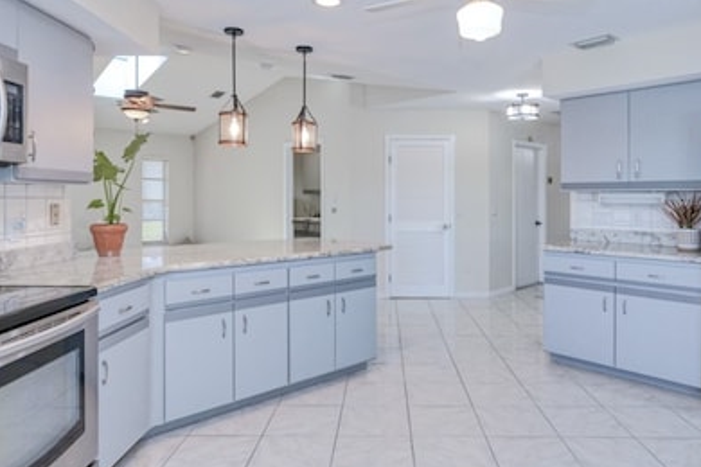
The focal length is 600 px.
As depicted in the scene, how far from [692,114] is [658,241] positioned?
991 mm

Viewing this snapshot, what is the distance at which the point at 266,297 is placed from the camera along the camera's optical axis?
11.2ft

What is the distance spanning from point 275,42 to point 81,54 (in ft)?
5.29

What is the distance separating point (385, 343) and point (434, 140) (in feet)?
10.2

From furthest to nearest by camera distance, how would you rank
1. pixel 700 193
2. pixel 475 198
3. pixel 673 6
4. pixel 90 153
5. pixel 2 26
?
pixel 475 198, pixel 700 193, pixel 673 6, pixel 90 153, pixel 2 26

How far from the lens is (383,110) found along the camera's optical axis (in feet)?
23.6

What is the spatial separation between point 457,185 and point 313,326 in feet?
13.3

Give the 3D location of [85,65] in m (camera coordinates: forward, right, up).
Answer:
(2.87, -1.31, 0.83)

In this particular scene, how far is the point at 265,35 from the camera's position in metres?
3.97

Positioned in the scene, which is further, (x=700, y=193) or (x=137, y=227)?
(x=137, y=227)

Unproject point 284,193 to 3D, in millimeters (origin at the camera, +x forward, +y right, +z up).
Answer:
(8546, -958, 582)

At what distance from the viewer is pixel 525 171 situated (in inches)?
318

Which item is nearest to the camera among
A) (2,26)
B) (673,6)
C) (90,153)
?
(2,26)

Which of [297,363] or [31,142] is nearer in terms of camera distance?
[31,142]

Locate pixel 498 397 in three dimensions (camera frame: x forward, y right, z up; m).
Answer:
(3.68, 0.89, -1.00)

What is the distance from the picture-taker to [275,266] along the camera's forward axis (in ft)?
11.3

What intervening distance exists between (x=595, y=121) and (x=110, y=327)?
371 centimetres

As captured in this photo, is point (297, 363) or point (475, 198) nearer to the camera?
point (297, 363)

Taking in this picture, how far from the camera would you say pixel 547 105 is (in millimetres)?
7092

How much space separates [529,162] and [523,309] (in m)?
2.41

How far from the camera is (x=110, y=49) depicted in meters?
3.19

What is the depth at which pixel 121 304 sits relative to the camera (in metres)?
2.51

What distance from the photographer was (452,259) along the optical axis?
733 centimetres
